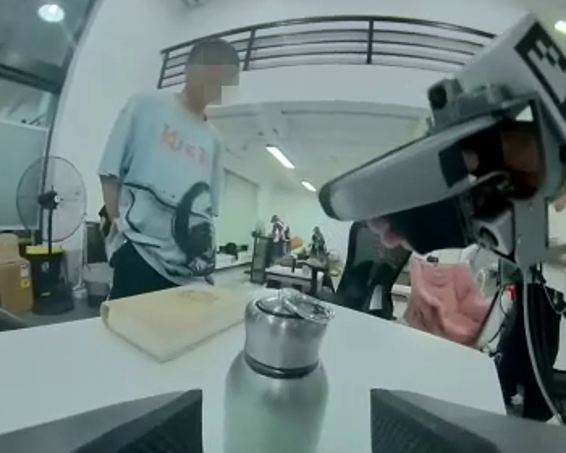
**Need the closer of the wooden board at [170, 319] and the travel cup at [274, 410] to the camera. Format: JSON**
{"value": "travel cup"}

**Find the real distance, not the image one, between the travel cup at [274, 410] and the wooden board at [170, 319]. Give it in cm. Format: JSON**
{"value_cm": 23.4}

**The spot at pixel [139, 225] is how far from the spot at pixel [429, 165], in cm? Format: JSON**
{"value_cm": 74.6}

**Find the depth of the spot at pixel [283, 445]. Give it in cm. Format: JSON**
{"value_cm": 11.2}

**From where the camera stands, is the spot at pixel [157, 348] or the spot at pixel [175, 245] closer? Format: JSON**
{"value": "spot at pixel [157, 348]"}

